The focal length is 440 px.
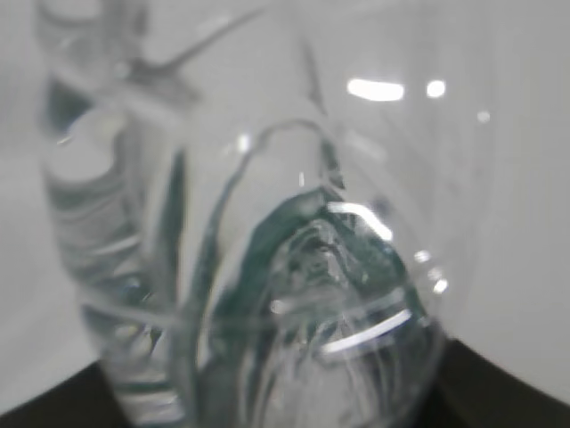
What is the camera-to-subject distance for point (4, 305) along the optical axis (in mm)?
210

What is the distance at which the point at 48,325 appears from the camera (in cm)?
23.4

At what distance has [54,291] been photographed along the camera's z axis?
239mm

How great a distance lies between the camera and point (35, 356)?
0.739 feet

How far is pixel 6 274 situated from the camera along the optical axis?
212 millimetres

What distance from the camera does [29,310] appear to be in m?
0.22

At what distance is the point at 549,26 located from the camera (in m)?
0.34

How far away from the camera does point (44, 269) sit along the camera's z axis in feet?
0.76
